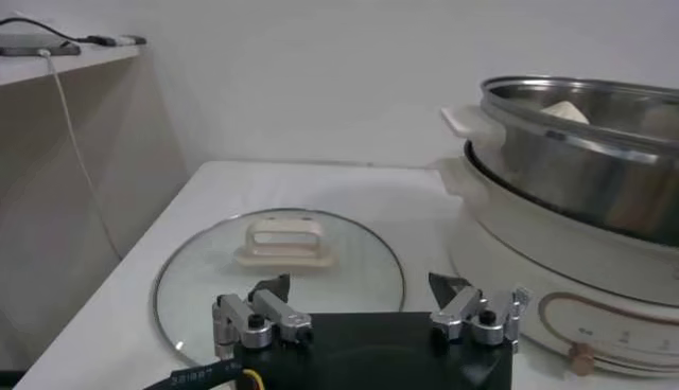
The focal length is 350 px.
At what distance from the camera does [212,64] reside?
62.5 cm

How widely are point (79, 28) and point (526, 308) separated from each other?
2.606 feet

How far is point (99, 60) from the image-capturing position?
49.9 cm

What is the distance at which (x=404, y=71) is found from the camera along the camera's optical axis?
0.63 m

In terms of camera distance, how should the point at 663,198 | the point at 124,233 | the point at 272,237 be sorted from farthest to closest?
1. the point at 124,233
2. the point at 272,237
3. the point at 663,198

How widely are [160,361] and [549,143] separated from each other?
37.9 cm

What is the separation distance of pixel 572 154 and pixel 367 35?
0.44 meters

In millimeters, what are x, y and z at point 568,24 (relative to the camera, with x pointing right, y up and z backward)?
(389, 299, -594)

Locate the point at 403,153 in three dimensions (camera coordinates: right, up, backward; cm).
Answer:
(12.3, 9.1, -70.5)

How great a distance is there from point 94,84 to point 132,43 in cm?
13.1

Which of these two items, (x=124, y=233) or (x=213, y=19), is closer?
(x=213, y=19)

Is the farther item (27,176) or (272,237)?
(27,176)

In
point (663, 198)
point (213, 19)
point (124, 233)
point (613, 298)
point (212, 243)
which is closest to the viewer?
point (663, 198)

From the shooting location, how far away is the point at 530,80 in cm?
44.9

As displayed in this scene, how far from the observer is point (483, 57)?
621mm

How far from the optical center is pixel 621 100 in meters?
0.44

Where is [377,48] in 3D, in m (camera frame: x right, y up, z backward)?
(0.061, 0.265, -0.614)

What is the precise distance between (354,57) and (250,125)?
0.770 feet

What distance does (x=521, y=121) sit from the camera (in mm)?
295

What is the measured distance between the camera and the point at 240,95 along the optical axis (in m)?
0.65

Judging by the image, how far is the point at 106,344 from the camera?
0.32m

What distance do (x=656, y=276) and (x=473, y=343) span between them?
21.2 centimetres

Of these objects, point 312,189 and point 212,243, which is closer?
point 212,243
